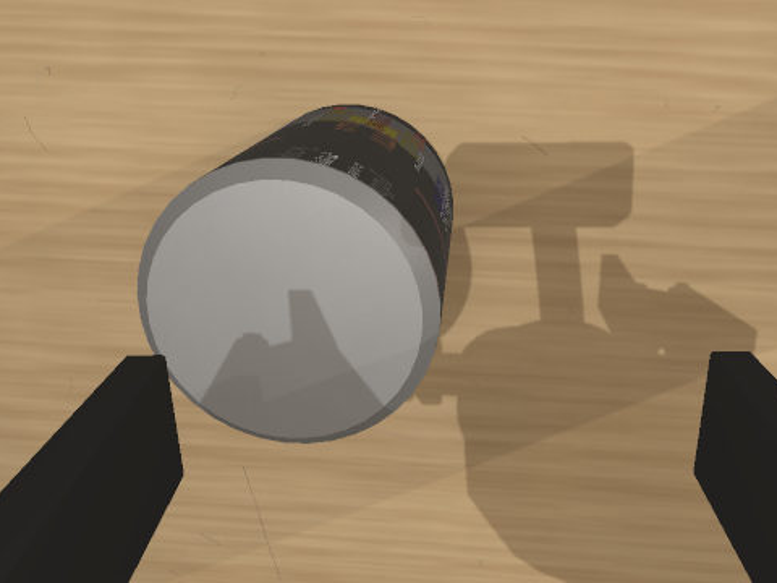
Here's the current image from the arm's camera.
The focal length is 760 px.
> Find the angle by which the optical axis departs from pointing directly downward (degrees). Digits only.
22
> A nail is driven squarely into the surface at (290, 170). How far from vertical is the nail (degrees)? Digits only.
45
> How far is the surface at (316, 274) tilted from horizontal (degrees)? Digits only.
0
